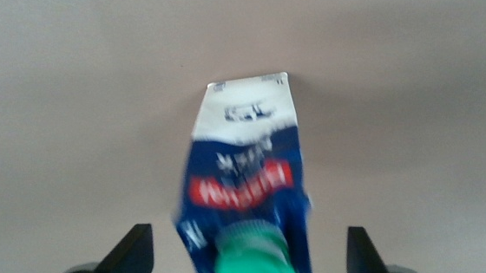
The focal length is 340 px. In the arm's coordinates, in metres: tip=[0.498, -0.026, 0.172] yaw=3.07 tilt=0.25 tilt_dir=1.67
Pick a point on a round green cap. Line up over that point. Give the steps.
Round green cap: at (252, 265)
Spot straight below the gripper: (253, 235)
Offset right in the image ≈ 0.000 m
Offset up in the image ≈ 0.000 m
Image right, in the arm's axes = (cos(yaw), sin(yaw)) = (cos(3.07), sin(3.07)) = (-0.997, 0.072)
Image up, in the arm's axes = (-sin(yaw), cos(yaw)) = (-0.072, -0.997)
Move = offset right × image right + offset up × image up = 0.000 × (-0.997, 0.072) + 0.000 × (-0.072, -0.997) = (0.000, 0.000) m
New position = tip + move = (0.498, -0.026) + (0.000, 0.000) = (0.498, -0.026) m
Distance to move = √(0.000² + 0.000²) = 0.000 m
Lined up to begin with (within 0.02 m)? 0.000 < 0.02, so yes
